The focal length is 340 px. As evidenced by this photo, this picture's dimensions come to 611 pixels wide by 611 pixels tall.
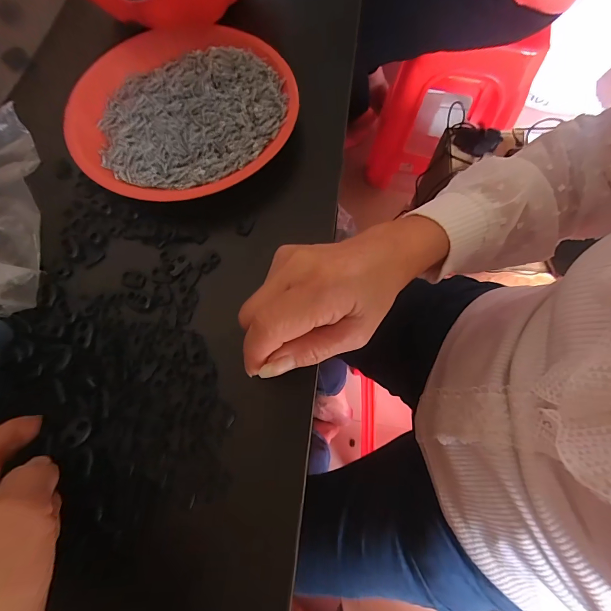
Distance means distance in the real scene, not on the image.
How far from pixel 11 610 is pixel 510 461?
0.984 ft

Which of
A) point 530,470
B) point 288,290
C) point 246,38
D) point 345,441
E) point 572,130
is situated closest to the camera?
point 288,290

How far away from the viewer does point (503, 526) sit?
0.272 m

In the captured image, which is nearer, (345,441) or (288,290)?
(288,290)

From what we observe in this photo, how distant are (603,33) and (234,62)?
1.358m

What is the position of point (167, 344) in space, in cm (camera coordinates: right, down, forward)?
(-10.1, 2.9, 24.6)

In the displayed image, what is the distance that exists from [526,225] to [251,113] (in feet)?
0.817

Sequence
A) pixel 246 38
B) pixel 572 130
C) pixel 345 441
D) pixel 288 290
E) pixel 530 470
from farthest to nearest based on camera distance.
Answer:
1. pixel 345 441
2. pixel 246 38
3. pixel 572 130
4. pixel 530 470
5. pixel 288 290

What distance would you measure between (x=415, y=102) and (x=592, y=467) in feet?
3.247

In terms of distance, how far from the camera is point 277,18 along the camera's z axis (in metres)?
0.416

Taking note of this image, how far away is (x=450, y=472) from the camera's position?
30.8 centimetres

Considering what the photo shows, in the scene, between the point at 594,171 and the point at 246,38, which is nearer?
the point at 594,171

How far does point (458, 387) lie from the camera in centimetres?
31.1

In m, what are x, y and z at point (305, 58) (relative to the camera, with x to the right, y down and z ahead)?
(0.000, -0.335, 0.456)

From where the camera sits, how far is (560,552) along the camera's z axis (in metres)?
0.238

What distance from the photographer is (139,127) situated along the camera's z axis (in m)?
0.291

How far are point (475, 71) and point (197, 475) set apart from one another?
1026mm

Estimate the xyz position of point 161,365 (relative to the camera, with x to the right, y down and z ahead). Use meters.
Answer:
(-0.103, 0.043, 0.241)

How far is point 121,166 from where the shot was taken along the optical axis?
0.273 meters

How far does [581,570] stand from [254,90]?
44.1cm

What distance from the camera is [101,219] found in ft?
0.921

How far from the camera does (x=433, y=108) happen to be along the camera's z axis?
140.4 centimetres

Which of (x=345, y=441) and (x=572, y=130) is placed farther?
(x=345, y=441)
